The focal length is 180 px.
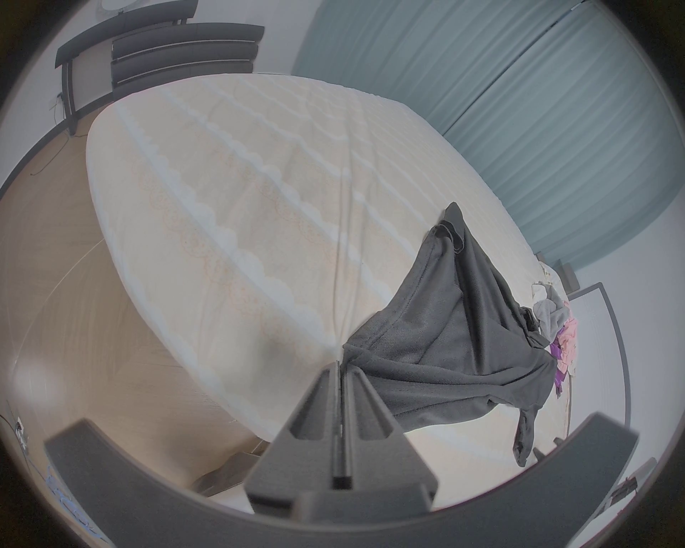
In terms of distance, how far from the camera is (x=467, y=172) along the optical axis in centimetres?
68.0

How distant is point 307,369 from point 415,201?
0.893 feet

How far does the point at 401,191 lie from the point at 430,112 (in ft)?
4.81

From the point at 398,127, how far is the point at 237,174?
1.800ft

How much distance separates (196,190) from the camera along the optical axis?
121 mm

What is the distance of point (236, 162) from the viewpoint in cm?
14.7

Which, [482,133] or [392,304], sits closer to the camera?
[392,304]

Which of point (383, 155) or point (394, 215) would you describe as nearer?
point (394, 215)

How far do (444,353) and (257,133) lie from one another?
0.32 meters

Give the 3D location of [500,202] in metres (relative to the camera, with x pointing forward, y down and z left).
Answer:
(0.893, -0.447, -0.990)

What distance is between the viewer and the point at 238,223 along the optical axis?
12.9cm

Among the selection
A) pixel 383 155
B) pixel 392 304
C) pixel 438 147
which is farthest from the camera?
pixel 438 147

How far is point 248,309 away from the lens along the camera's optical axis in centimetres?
11.2

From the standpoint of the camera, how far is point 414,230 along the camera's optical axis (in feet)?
0.76

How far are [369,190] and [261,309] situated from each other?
18.8 centimetres

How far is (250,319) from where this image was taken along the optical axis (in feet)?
0.36

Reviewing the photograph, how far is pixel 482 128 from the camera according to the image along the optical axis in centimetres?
91.0

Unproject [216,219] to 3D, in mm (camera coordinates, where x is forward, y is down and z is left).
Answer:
(122, -41, 96)

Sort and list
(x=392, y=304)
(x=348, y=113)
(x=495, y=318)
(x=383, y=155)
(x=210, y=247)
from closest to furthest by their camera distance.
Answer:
1. (x=210, y=247)
2. (x=392, y=304)
3. (x=495, y=318)
4. (x=383, y=155)
5. (x=348, y=113)

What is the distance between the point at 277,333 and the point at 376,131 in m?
0.43

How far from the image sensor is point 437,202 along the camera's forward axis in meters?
0.31

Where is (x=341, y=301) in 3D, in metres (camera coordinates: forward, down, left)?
(0.143, 0.022, 0.000)

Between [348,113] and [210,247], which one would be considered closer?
[210,247]
